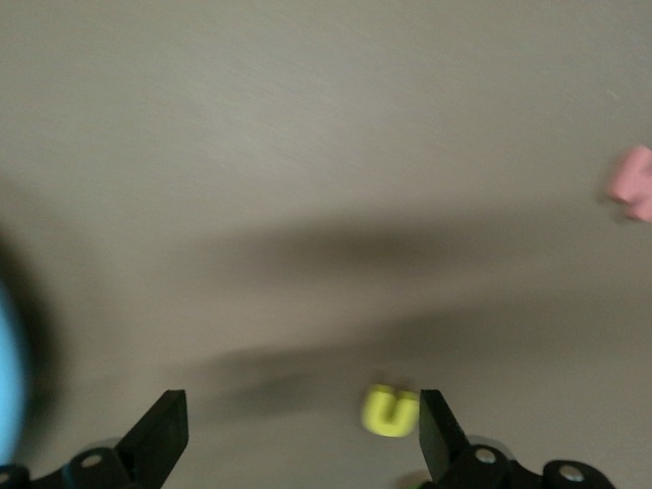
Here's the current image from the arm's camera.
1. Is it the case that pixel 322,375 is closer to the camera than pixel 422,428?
nope
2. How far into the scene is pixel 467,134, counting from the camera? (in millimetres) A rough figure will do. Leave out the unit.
188
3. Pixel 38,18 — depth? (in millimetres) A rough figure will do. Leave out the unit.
177
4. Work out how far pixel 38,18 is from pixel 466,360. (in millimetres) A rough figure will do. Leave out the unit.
262
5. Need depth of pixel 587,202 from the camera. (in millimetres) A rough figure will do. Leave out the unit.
195
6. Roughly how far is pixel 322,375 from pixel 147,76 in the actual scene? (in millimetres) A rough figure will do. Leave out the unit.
169
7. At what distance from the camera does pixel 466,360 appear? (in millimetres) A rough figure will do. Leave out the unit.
207
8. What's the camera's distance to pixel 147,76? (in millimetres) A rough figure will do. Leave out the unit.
181
